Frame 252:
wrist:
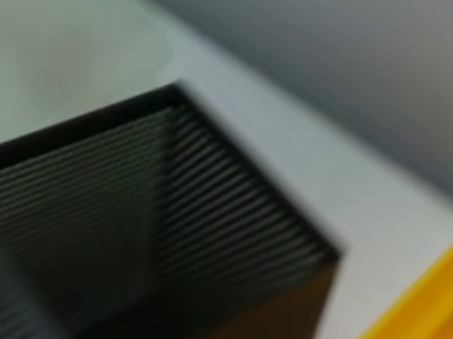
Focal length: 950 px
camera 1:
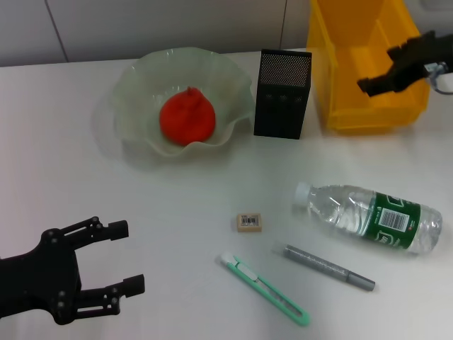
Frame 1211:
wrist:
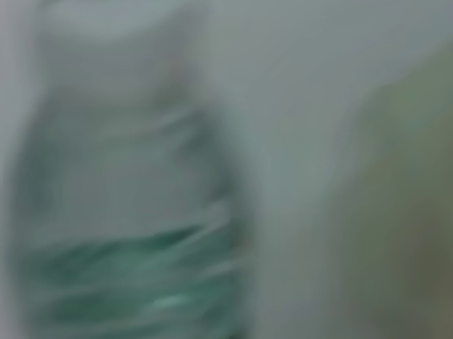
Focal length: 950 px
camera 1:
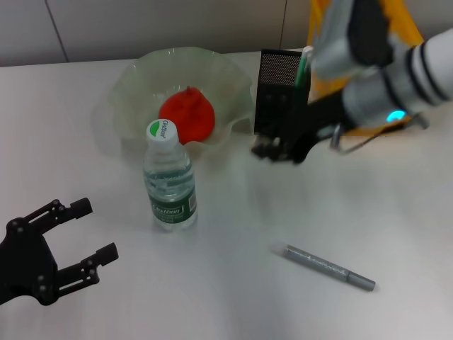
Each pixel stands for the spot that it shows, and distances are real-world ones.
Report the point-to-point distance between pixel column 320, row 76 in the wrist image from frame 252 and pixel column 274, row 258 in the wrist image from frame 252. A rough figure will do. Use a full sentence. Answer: The estimated distance from pixel column 274, row 258 in the wrist image from frame 252 to pixel column 320, row 76 in the wrist image from frame 252 is 211 millimeters.
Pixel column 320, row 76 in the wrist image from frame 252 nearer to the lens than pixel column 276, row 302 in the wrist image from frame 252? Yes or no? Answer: No
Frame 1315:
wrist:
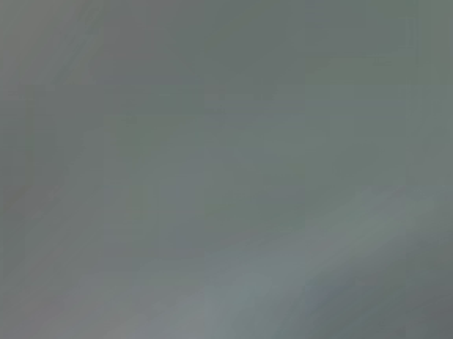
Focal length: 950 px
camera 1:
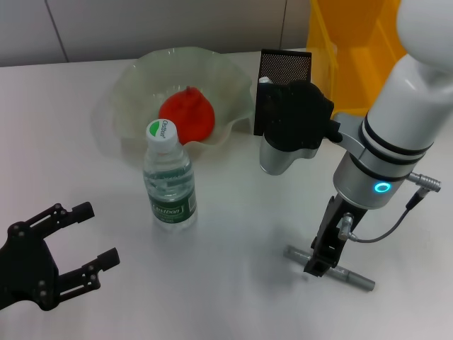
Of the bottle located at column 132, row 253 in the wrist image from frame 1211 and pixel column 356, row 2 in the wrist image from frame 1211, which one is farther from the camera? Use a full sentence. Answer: Of pixel column 356, row 2 in the wrist image from frame 1211 and the bottle located at column 132, row 253 in the wrist image from frame 1211, the more remote from the camera is pixel column 356, row 2 in the wrist image from frame 1211.
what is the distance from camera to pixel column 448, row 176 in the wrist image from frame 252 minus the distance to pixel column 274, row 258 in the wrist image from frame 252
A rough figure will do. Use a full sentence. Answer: With pixel column 274, row 258 in the wrist image from frame 252 set to zero depth, pixel column 448, row 176 in the wrist image from frame 252 sits at 176 millimeters.
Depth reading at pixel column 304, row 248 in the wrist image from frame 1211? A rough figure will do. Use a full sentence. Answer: The estimated depth of pixel column 304, row 248 in the wrist image from frame 1211 from the camera is 352 millimeters.
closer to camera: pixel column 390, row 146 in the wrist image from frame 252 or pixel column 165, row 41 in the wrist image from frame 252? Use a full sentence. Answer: Measured from the camera, the closer of pixel column 390, row 146 in the wrist image from frame 252 and pixel column 165, row 41 in the wrist image from frame 252 is pixel column 165, row 41 in the wrist image from frame 252.
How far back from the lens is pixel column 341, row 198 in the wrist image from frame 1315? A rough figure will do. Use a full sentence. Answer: The camera's distance to pixel column 341, row 198 in the wrist image from frame 1315 comes out to 200 millimeters.
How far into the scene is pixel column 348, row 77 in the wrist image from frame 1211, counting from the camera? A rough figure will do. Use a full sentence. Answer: By my estimate, pixel column 348, row 77 in the wrist image from frame 1211 is 414 millimeters from the camera.
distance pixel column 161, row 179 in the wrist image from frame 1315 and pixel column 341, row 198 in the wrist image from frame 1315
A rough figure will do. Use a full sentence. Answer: Between pixel column 161, row 179 in the wrist image from frame 1315 and pixel column 341, row 198 in the wrist image from frame 1315, the distance is 40 millimeters.
